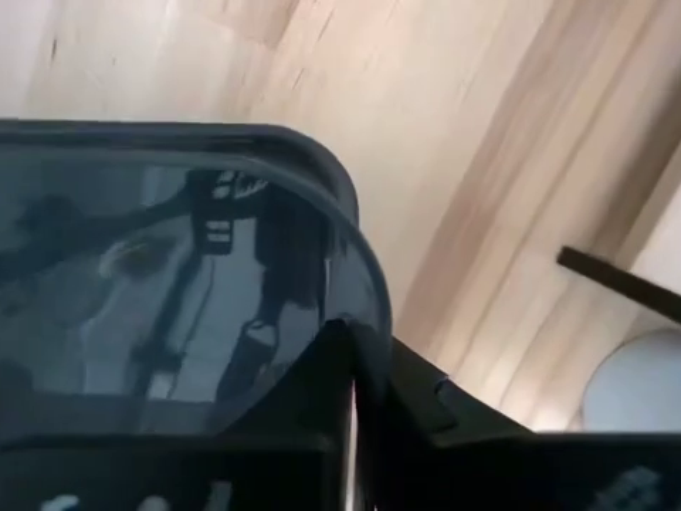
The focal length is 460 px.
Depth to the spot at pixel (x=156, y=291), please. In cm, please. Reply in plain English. The estimated depth of the spot at pixel (x=156, y=291) from the camera is 20.9 centimetres.
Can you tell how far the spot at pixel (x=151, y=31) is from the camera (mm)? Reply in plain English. The camera sees the spot at pixel (x=151, y=31) at a depth of 191 millimetres.
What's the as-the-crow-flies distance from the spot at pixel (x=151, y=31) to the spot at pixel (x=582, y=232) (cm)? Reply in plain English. Measured point to point, the spot at pixel (x=151, y=31) and the spot at pixel (x=582, y=232) are 24.1 centimetres apart.
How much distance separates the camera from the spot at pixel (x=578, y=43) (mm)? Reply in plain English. In this image, the depth of the spot at pixel (x=578, y=43) is roughly 233 millimetres.
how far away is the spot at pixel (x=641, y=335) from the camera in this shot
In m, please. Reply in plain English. In this image, the depth of the spot at pixel (x=641, y=335) is roughly 0.288 metres.
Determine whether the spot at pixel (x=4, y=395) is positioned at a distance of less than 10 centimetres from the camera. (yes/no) no
